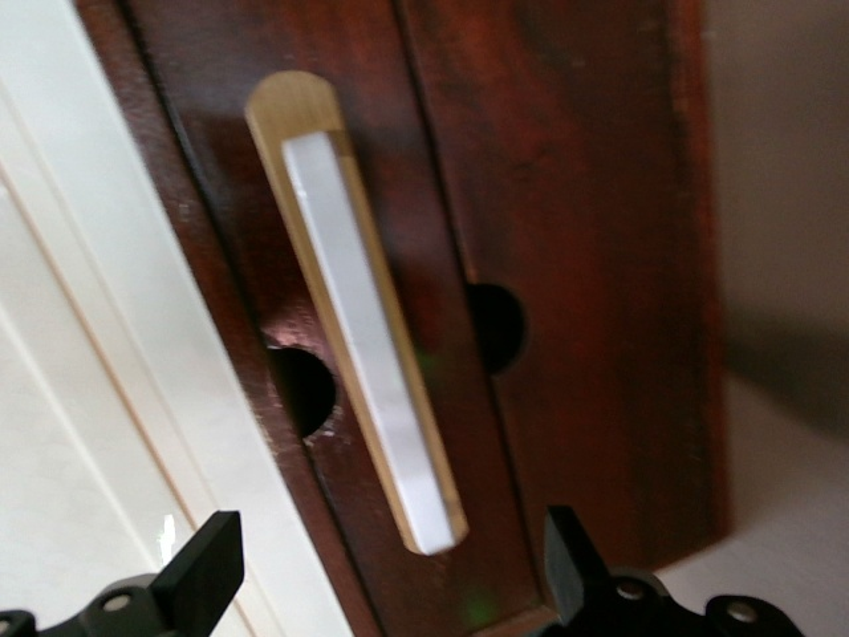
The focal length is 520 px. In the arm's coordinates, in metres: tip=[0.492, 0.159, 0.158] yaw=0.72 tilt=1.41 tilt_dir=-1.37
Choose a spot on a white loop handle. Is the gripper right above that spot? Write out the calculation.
White loop handle: pixel (365, 360)
Where the gripper would land: (830, 331)
Gap right in the picture ≈ -0.042 m
Gap up in the picture ≈ 0.006 m, after correcting for the viewing angle (in raw pixels, the point is below the landing spot)
Picture right, in the arm's axes = (cos(yaw), sin(yaw)) = (cos(0.72), sin(0.72)) = (0.752, 0.659)
Picture up, in the arm's axes = (-sin(yaw), cos(yaw)) = (-0.659, 0.752)
Move = gap right × picture right + gap up × picture up = -0.042 × (0.752, 0.659) + 0.006 × (-0.659, 0.752) = (-0.036, -0.023) m
Goal = tip + move = (0.492, 0.159) + (-0.036, -0.023) = (0.456, 0.136) m
Distance to move = √((-0.036)² + (-0.023)²) = 0.043 m
Lined up (within 0.02 m)? 0.043 ≥ 0.02, so no
